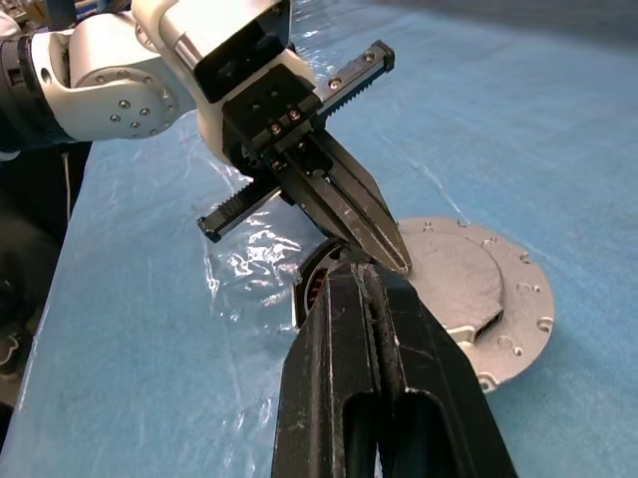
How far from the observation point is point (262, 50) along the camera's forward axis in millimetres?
160

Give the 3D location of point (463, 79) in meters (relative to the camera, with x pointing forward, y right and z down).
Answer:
(0.402, 0.152, -0.169)

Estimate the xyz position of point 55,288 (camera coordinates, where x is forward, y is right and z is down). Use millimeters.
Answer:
(312, -208, 36)

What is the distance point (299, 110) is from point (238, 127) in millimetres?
27

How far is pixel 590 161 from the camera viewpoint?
25.8 centimetres

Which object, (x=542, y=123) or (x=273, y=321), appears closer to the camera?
(x=273, y=321)

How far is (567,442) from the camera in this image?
0.147m

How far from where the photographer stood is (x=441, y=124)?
344 millimetres

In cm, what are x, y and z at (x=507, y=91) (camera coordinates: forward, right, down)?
(36.0, 17.8, -14.0)

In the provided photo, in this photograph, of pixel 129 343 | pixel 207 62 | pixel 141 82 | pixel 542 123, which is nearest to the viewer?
pixel 207 62

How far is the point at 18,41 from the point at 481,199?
27.8 centimetres

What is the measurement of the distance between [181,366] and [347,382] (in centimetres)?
18.2

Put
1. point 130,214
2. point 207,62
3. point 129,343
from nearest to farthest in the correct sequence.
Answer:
point 207,62 → point 129,343 → point 130,214

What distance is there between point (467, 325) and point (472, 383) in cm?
8.6

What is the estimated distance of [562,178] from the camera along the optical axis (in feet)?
0.828

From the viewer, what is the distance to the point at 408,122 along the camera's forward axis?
0.361 meters

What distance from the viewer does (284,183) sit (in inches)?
6.82

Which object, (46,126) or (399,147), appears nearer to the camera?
(46,126)

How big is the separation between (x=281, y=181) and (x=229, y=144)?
1.21 inches

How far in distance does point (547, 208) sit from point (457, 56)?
0.292 m

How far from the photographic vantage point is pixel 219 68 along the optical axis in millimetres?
153

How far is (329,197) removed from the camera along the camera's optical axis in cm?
16.5
